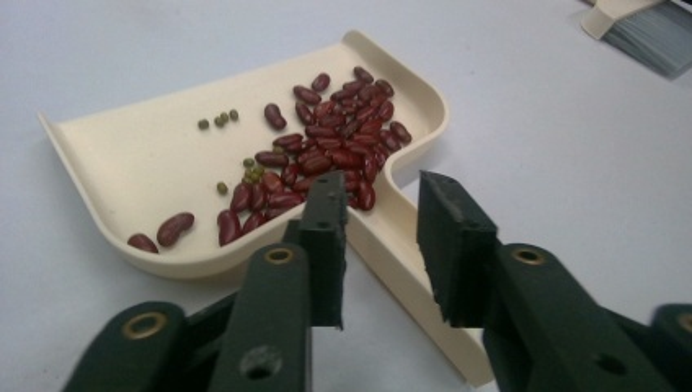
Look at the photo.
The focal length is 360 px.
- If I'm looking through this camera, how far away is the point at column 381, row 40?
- Roughly 0.255 m from the viewpoint.
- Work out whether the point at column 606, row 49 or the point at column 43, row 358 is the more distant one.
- The point at column 606, row 49 is deeper.
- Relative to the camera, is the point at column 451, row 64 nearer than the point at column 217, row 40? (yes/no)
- No
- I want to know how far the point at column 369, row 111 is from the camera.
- 0.193 m from the camera.
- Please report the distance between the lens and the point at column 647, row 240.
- 0.186 m from the camera.
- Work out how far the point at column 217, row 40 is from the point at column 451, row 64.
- They're about 0.159 m apart.
